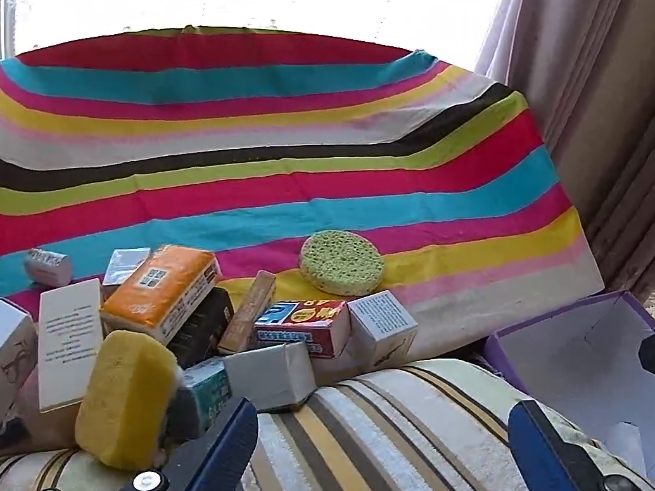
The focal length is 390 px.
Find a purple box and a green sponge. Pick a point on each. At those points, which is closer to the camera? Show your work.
Purple box: at (572, 358), depth ≈ 50.3 cm
Green sponge: at (343, 263), depth ≈ 34.2 cm
Depths: 34.2 < 50.3
Closer to the camera: green sponge
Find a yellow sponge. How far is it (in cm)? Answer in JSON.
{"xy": [132, 384], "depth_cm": 14.5}
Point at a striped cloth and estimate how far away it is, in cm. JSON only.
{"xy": [230, 144], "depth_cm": 48.4}
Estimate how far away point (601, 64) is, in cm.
61.7
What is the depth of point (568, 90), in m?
0.61
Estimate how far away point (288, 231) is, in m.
0.38
